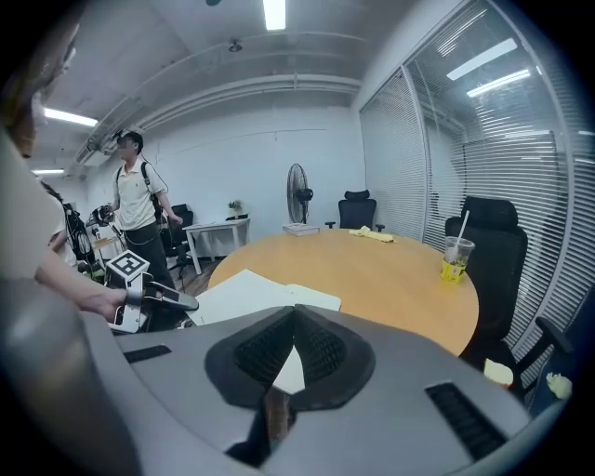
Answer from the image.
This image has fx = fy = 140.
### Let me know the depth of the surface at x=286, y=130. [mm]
Around 1963 mm.

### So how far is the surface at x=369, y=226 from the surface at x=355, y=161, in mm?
roughly 1144 mm

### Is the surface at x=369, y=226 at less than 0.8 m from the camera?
no

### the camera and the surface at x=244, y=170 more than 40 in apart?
yes

